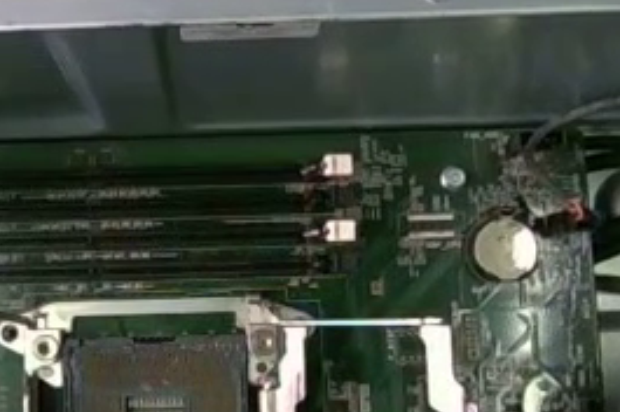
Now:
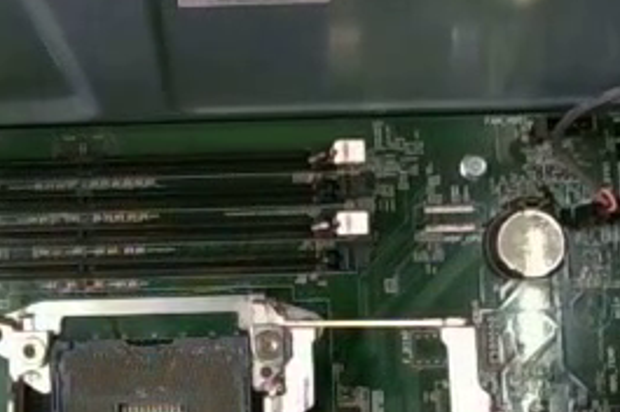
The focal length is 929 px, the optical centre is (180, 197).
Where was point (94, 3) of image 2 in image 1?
[108, 40]
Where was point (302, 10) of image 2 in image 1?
[294, 42]
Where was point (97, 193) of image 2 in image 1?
[105, 202]
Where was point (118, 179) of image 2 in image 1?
[124, 189]
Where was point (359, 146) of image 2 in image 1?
[347, 159]
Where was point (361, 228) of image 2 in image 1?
[349, 235]
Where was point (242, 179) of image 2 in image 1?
[239, 189]
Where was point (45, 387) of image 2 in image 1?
[57, 381]
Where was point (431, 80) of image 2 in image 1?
[412, 101]
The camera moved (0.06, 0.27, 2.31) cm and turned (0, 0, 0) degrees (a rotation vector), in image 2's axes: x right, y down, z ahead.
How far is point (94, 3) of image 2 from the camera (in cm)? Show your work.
Match in image 1: (108, 40)
Lens distortion: small
Without the rotation = (108, 40) rotated by (0, 0, 0) degrees = (108, 40)
Disparity in y = 40 - 3 = 37 px
Pixels from centre = 40 - 197 = -157 px
Depth = (focal length * move down - pixels from centre * move ahead) / disparity = (929 * 0.27 - (-157) * 2.31) / 37 = (250.83 - (-362.67)) / 37 = 613.5 / 37 = 16.6 cm
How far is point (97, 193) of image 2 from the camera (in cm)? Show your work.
Match in image 1: (105, 202)
Lens distortion: small
Without the rotation = (105, 202) rotated by (0, 0, 0) degrees = (105, 202)
Disparity in y = 202 - 193 = 9 px, too small to triangulate
Depth ~ 28.2 cm
